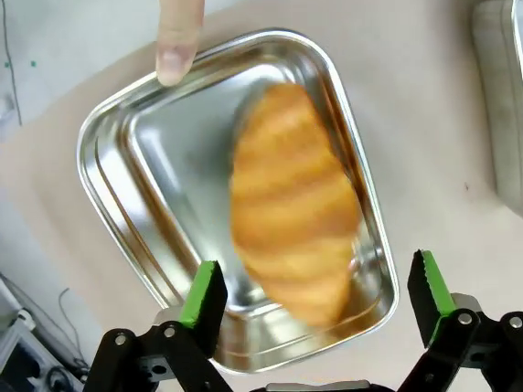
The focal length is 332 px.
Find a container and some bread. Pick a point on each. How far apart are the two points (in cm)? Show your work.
Container: pixel (119, 160), depth ≈ 17.3 cm
Bread: pixel (290, 204), depth ≈ 15.4 cm
Difference in the image plane ≈ 10.1 cm
Depth difference = 17.3 − 15.4 = 1.9 cm
Straight-line distance = √(difference in the image plane² + depth difference²) = √(10.1² + 1.9²) = 10.3 cm
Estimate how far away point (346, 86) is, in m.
0.193
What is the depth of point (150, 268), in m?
0.172
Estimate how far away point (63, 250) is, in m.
0.201
